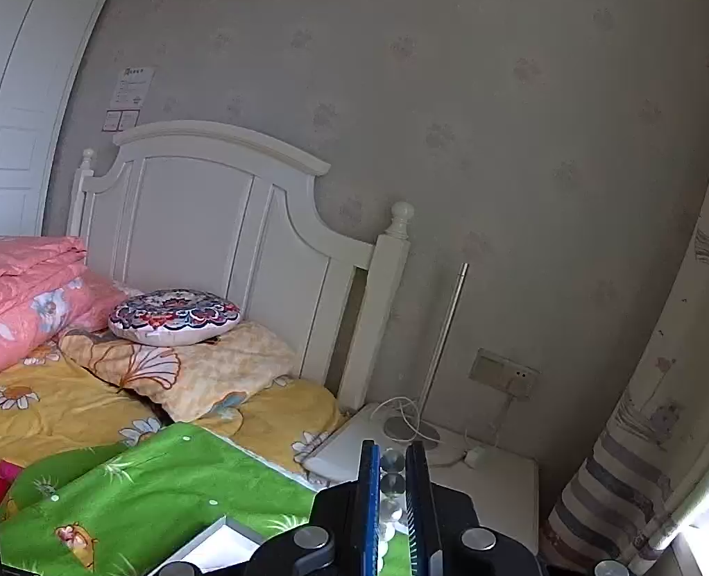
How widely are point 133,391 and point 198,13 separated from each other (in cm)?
145.2

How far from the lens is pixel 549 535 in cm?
73.3

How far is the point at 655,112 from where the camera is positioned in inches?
34.15

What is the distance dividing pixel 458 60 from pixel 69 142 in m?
1.876

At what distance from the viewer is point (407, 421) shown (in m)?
1.084

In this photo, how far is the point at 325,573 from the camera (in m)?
0.066

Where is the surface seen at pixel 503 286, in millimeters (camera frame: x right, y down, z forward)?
(382, -9, 1060)

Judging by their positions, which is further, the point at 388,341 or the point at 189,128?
the point at 189,128

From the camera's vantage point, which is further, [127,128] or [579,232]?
[127,128]

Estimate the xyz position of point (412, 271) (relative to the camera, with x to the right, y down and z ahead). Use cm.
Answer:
(15.5, -4.5, 114.6)

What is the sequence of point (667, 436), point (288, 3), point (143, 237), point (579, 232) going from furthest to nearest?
point (143, 237) > point (288, 3) > point (579, 232) > point (667, 436)

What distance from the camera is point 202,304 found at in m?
1.137

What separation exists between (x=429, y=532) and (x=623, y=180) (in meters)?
1.130

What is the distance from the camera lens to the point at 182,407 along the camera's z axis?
0.866 meters

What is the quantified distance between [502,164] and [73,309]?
50.13 inches

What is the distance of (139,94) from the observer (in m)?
1.535

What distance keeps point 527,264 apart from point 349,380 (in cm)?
58.0

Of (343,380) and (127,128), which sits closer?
(343,380)

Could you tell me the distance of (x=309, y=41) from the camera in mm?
1223

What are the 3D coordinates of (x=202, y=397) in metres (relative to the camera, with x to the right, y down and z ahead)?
(-0.349, 0.239, 0.906)

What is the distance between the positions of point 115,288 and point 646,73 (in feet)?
5.869

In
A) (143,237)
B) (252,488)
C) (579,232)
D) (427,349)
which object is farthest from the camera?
(143,237)

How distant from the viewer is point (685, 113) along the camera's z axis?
830mm
